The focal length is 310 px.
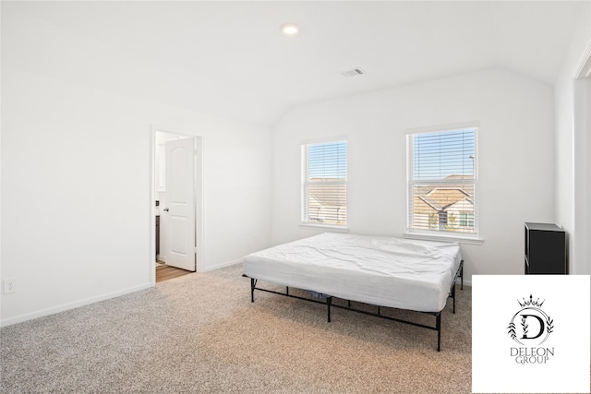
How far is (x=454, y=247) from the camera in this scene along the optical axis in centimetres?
356

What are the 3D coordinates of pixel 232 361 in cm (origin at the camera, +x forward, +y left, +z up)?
(218, 44, -115)

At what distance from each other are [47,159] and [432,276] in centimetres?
364

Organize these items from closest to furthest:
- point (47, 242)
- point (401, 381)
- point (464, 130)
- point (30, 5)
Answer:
point (401, 381)
point (30, 5)
point (47, 242)
point (464, 130)

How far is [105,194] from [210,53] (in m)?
1.90

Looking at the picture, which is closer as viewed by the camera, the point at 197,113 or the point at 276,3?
the point at 276,3

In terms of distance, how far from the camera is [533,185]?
11.5 feet

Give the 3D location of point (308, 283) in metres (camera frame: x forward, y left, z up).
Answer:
(2.81, -0.12, -0.78)

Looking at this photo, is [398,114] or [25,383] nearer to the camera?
[25,383]

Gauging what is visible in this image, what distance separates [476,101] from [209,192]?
12.3 feet

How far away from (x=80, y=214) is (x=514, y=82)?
498 cm

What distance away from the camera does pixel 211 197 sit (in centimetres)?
465

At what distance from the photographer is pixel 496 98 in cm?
367

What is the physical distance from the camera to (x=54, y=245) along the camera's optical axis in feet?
9.99

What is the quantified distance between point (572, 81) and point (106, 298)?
4825mm

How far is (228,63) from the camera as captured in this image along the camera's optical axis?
347cm

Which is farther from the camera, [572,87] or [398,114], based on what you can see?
[398,114]

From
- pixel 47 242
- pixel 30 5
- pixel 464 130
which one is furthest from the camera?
pixel 464 130

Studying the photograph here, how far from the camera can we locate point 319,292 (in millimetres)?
2746

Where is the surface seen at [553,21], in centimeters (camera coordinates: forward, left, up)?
(233, -194, 132)

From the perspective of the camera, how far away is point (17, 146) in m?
2.78

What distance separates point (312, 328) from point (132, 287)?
2299mm

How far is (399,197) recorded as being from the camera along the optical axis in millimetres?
4348
